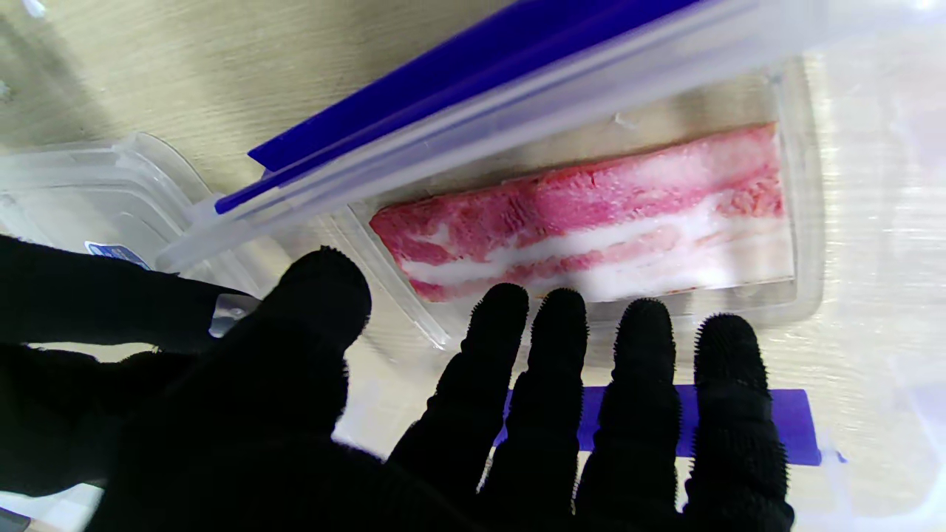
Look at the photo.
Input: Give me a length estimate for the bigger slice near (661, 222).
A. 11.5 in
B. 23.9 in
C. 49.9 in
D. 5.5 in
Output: D
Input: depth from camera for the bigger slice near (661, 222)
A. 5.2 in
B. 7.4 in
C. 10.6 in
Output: A
